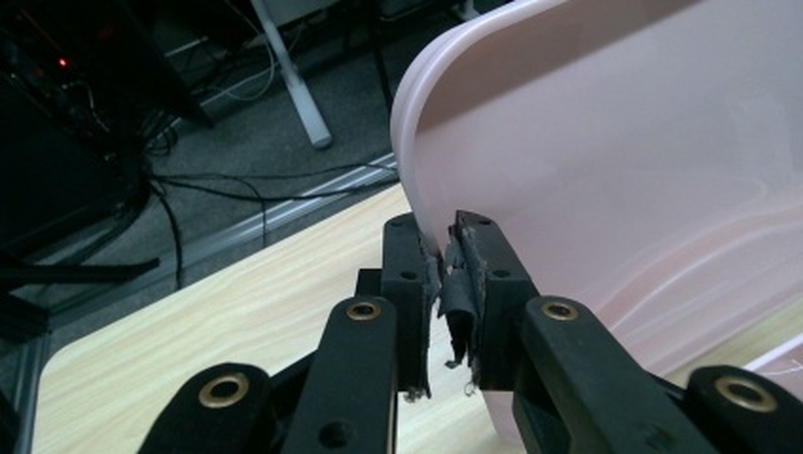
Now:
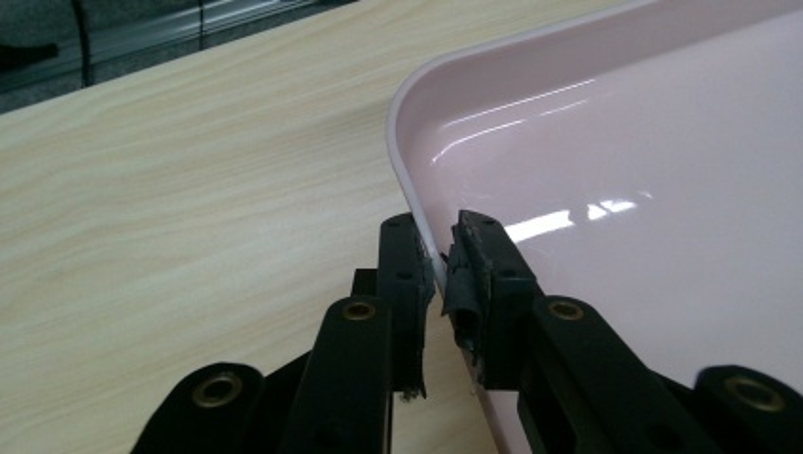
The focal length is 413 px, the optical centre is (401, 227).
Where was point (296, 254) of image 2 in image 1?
hidden
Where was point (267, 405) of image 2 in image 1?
on the gripper
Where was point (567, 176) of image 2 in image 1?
hidden
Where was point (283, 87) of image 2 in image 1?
[336, 249]
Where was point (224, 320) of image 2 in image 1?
hidden
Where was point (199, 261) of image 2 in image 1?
[294, 357]
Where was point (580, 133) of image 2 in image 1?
hidden
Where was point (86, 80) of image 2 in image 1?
[178, 280]
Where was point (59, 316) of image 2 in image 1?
hidden
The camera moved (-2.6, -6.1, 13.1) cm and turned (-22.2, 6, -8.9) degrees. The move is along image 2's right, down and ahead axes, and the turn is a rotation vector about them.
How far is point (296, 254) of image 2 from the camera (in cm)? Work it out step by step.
Match in image 1: hidden, so can't triangulate
Estimated depth ≈ 20.9 cm
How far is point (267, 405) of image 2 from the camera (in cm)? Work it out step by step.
Match in image 1: it moves with the camera, so can't triangulate
Estimated depth ≈ 6.1 cm
